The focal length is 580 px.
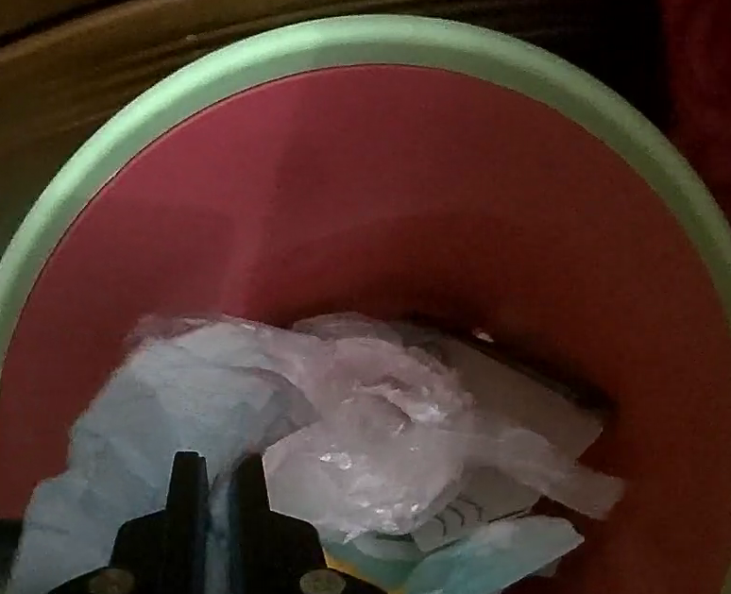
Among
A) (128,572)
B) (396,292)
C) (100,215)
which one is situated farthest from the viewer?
(396,292)

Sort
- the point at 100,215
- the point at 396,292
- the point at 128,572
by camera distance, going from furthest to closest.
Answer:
the point at 396,292, the point at 100,215, the point at 128,572

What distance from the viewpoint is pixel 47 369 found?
0.514 feet

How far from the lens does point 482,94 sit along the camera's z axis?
16.1 cm

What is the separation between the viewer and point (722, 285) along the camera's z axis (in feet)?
0.511

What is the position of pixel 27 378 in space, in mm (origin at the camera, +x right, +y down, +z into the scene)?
(-97, 24, 149)

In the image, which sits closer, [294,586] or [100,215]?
[294,586]

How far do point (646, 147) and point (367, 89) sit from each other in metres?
0.084

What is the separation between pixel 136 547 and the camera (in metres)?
0.081

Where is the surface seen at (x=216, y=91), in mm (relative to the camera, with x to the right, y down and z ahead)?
(-40, -58, 154)

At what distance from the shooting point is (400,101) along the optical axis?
0.549ft

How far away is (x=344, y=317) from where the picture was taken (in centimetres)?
24.7

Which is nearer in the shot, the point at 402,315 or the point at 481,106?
the point at 481,106

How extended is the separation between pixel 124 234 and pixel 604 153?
0.481ft

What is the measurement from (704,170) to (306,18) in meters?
0.142

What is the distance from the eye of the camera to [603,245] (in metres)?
0.183

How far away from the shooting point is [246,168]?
0.179 meters

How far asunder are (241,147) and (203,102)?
0.021m

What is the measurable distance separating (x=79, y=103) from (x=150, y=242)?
5.6 centimetres

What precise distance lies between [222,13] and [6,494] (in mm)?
157

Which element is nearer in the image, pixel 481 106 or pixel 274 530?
pixel 274 530

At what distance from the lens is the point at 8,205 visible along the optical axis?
8.33 inches

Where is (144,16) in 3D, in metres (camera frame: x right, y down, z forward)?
(-0.060, -0.084, 0.150)
